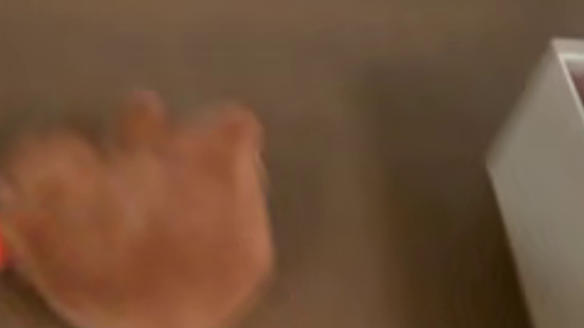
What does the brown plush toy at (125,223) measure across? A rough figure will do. 11cm
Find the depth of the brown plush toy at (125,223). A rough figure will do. 30cm
